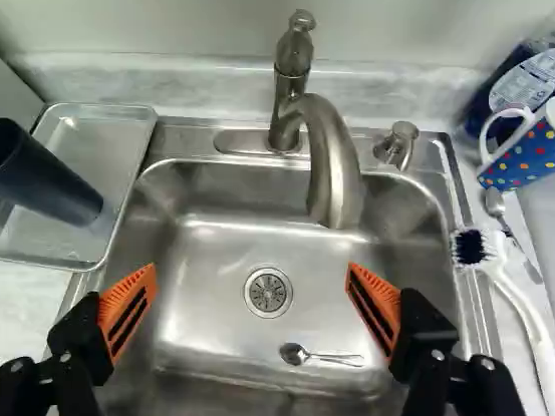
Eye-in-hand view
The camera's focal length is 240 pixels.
The segment joining the faucet and the small spoon has a length of 455 mm.
The metal tray and the drain sit about 479 mm from each other.
Of the faucet and the small spoon, the more remote from the camera is the small spoon.
The span of the drain from edge to edge is 113 mm.
